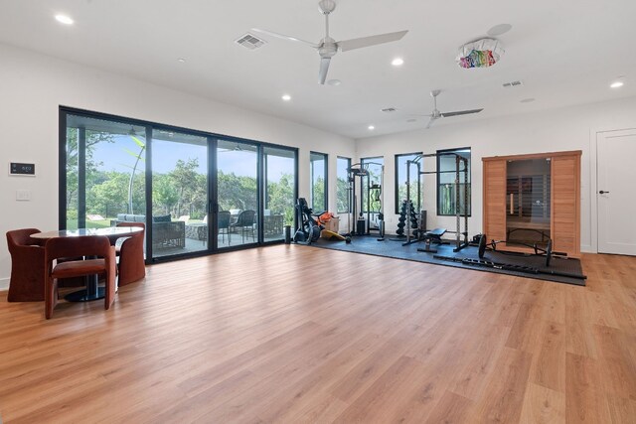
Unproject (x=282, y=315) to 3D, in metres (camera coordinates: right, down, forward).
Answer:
(-0.36, 1.04, 3.00)

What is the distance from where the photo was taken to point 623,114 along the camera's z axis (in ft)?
19.6

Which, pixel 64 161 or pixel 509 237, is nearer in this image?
pixel 64 161

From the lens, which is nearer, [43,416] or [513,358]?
[43,416]

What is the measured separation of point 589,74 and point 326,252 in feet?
18.2

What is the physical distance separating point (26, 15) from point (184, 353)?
13.3 feet

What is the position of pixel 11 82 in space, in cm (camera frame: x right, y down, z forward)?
(-406, -171, 394)

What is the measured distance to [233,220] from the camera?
22.3 feet

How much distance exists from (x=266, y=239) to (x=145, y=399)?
5887 mm

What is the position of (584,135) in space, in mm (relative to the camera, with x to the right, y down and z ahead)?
(5722, -1641, 6379)

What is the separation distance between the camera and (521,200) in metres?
6.31

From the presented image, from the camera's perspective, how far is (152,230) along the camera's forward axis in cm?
545

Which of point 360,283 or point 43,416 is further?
point 360,283

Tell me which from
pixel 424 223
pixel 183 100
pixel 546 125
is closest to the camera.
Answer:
pixel 183 100

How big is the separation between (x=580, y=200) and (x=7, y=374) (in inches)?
341

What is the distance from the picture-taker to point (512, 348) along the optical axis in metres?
2.32

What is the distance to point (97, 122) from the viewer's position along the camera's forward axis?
15.9ft

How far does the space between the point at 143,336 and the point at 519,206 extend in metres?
7.01

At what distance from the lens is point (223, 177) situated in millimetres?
6551

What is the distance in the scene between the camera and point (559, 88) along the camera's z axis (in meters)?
5.48

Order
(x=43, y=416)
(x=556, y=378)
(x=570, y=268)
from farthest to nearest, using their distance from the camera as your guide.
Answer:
(x=570, y=268) → (x=556, y=378) → (x=43, y=416)

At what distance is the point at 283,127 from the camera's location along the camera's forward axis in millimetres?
7715

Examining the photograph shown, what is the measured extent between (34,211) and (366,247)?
5928 millimetres
